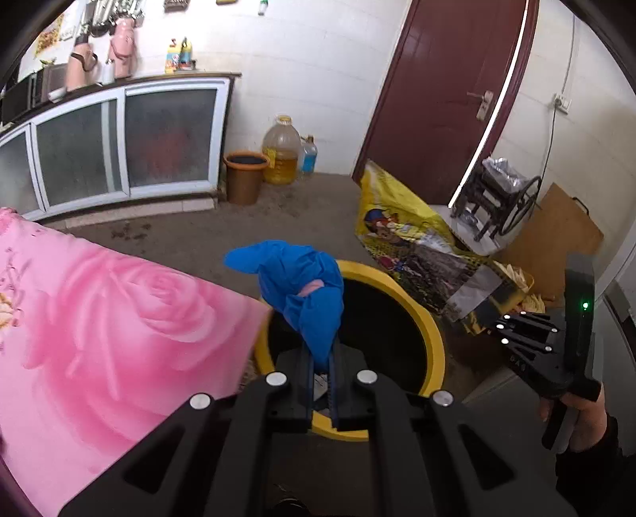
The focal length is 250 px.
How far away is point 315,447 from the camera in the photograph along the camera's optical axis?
564mm

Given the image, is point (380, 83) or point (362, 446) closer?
point (362, 446)

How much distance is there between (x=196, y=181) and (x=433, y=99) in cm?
148.3

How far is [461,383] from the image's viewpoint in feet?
2.80

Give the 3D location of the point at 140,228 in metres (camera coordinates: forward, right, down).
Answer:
(0.998, -0.901, -0.218)

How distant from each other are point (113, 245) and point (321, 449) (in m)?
1.21

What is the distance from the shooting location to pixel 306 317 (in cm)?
10.8

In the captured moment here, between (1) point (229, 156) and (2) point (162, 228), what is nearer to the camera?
(2) point (162, 228)

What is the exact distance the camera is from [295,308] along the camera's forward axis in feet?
0.38

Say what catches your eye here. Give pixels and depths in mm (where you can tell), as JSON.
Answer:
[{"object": "dark red door", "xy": [449, 100], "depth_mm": 1023}, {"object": "oil jug", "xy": [281, 151], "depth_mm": 1482}, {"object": "snack bag", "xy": [410, 239]}, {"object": "blue bottle", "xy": [308, 155], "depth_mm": 1676}, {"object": "yellow-rimmed bin", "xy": [431, 330], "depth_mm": 339}, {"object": "pink rose cloth", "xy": [99, 338]}]

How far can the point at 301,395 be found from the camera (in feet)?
0.24

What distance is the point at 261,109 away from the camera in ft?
4.58

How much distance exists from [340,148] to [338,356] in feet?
6.80

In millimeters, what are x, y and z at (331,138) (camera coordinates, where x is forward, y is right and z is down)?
(1771, 113, -1065)

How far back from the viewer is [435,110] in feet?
3.76

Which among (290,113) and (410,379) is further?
(290,113)

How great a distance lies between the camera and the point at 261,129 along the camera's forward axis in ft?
4.93

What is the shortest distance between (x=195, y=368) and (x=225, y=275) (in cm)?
81.9
